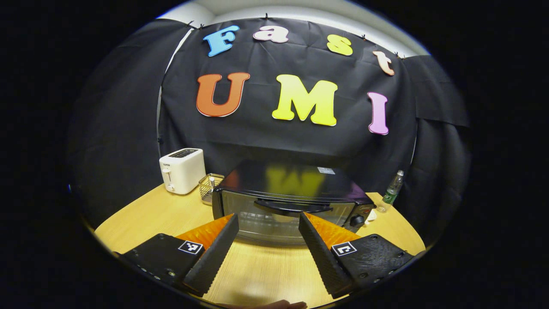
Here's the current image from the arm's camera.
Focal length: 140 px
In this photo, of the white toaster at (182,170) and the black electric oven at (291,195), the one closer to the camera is the black electric oven.
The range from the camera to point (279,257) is 23.5 cm.
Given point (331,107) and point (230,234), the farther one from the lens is point (331,107).
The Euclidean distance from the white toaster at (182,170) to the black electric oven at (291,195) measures 37.9 cm.
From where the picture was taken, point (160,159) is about 36.3 cm away.
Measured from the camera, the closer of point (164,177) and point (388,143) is point (164,177).
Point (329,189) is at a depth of 25.4 cm.
